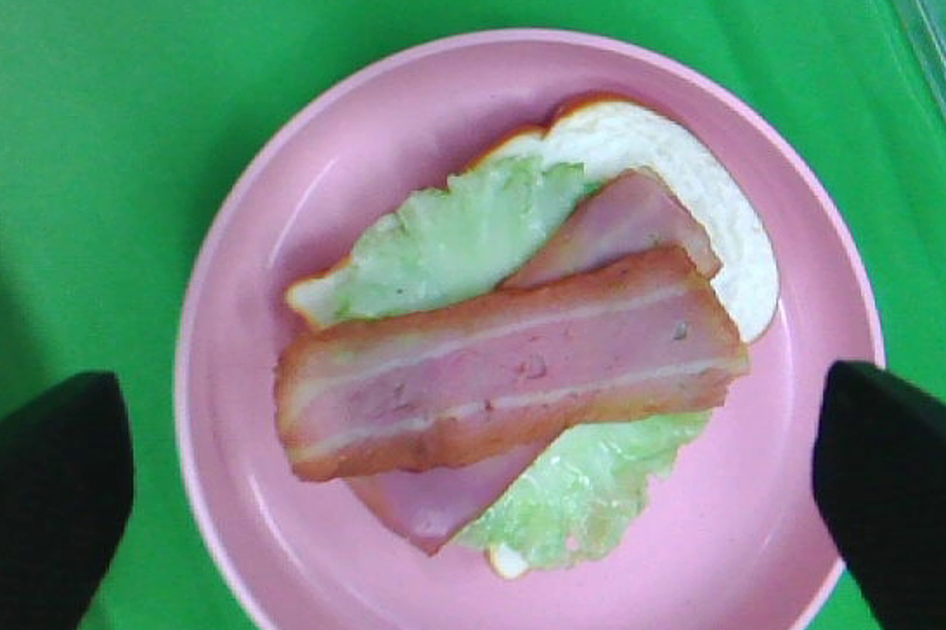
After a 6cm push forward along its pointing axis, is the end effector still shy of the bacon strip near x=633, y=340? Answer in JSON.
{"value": true}
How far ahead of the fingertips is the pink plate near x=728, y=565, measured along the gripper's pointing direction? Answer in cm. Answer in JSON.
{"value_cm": 11.4}
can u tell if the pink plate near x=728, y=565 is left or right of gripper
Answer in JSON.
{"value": "right"}
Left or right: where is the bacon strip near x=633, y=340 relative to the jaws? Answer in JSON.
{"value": "right"}
